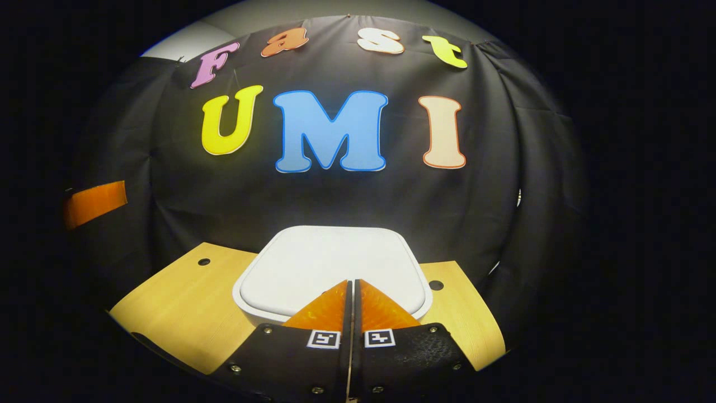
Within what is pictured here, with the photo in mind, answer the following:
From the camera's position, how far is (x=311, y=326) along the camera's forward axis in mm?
74

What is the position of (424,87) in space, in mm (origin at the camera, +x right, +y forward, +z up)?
(227, 434, 442)

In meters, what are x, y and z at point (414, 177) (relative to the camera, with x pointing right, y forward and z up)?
(0.186, 0.533, 0.102)

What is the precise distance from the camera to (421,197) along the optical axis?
55.5 centimetres

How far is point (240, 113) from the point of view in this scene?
0.430 metres

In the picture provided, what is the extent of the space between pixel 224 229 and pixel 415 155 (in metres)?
0.758

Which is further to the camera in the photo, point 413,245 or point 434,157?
point 413,245

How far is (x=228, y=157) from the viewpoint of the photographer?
0.478m

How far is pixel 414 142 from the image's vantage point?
497 mm

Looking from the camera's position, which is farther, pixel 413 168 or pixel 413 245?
pixel 413 245

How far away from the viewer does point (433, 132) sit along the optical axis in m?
0.487

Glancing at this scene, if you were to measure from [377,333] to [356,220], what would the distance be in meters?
0.507

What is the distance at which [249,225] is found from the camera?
1.846 feet

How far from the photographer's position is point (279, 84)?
40.9 centimetres

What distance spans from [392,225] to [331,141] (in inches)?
14.13

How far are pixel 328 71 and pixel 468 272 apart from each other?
104.3cm
